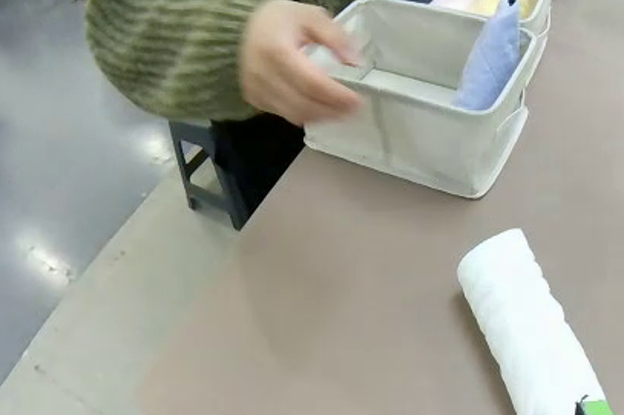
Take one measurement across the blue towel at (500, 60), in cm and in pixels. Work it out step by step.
Actual size ≈ 6.0 cm
Opposite edges: (474, 47), (516, 68)
Size in pixels = √((516 - 474)² + (68 - 47)²) = 47 px
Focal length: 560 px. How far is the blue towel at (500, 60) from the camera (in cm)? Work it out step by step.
Depth = focal length × actual size / size in pixels = 560 × 6.0 / 47 = 71.5 cm
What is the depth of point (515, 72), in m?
0.64
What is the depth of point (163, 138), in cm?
222.6
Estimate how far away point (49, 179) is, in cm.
215.1
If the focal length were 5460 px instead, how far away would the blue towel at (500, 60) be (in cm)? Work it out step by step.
Depth = focal length × actual size / size in pixels = 5460 × 6.0 / 47 = 697.0 cm
